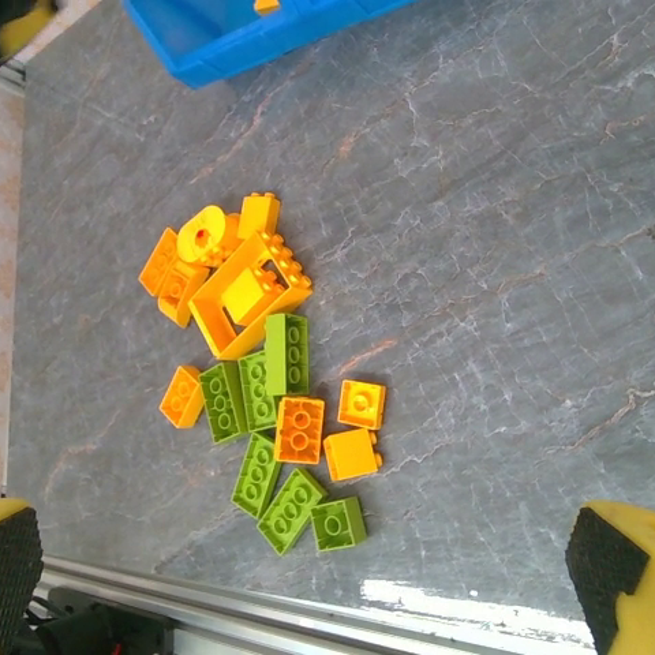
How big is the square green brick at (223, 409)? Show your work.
Real span ~ 6.6 cm
Edges: (217, 364), (228, 440)
Span in pixels = sqrt((228 - 217)**2 + (440 - 364)**2) = 77 px
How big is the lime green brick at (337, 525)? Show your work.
Real span ~ 3.8 cm
Edges: (313, 531), (362, 519)
Span in pixels = sqrt((362 - 313)**2 + (531 - 519)**2) = 50 px
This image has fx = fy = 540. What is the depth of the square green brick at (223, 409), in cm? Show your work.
Depth = focal length * real span / span in pixels = 540 * 6.6 / 77 = 46.3 cm
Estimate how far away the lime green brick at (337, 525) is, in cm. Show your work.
Depth = focal length * real span / span in pixels = 540 * 3.8 / 50 = 41.0 cm
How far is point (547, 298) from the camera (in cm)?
33.5
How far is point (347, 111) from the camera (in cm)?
44.4
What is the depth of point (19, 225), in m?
0.76
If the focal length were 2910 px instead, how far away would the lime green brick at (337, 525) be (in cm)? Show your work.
Depth = focal length * real span / span in pixels = 2910 * 3.8 / 50 = 221.2 cm
